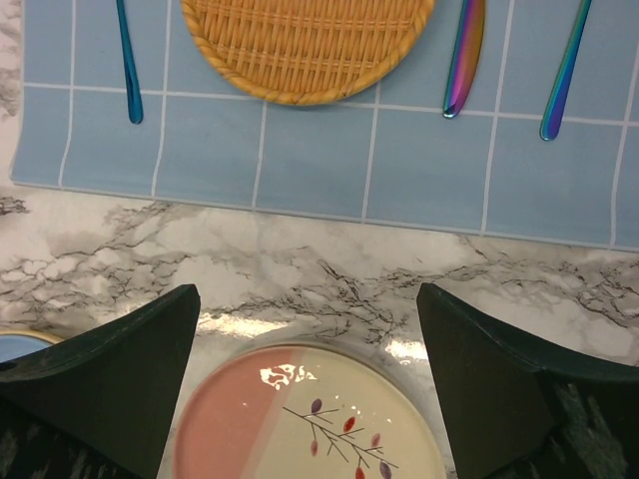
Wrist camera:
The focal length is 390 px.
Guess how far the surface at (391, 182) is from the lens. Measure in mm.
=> I'd estimate 281 mm.
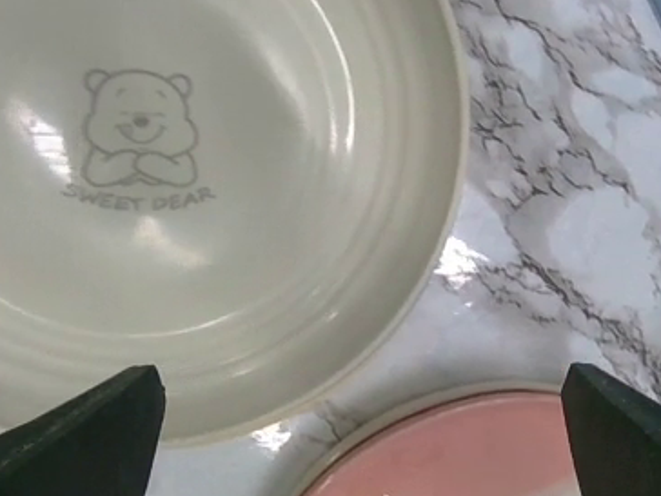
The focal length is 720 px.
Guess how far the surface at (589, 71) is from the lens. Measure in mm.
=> I'd estimate 269 mm.
